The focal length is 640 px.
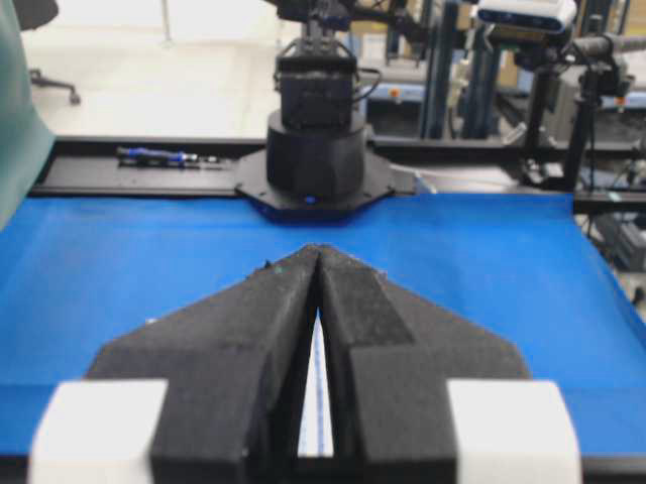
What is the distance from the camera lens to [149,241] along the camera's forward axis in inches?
29.63

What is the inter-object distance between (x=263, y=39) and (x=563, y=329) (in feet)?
15.50

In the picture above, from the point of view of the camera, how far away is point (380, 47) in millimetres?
2599

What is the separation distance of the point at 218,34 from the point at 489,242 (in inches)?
165.08

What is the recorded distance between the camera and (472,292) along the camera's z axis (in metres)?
0.14

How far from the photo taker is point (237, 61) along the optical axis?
4.37m

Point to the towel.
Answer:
(318, 402)

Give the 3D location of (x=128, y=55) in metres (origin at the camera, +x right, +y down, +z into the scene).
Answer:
(-1.272, -1.268, 4.459)

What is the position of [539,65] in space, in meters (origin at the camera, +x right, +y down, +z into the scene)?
(0.283, -0.215, 0.795)

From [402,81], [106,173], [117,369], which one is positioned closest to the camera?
[117,369]

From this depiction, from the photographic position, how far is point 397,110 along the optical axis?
8.017 feet

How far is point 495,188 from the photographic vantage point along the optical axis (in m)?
0.91

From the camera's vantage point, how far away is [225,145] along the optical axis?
977 millimetres

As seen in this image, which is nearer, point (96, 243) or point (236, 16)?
point (96, 243)

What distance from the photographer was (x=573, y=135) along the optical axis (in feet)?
2.94

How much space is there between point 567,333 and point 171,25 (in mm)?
4838

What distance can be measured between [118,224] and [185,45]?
421.2 cm

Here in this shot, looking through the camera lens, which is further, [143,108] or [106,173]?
[143,108]
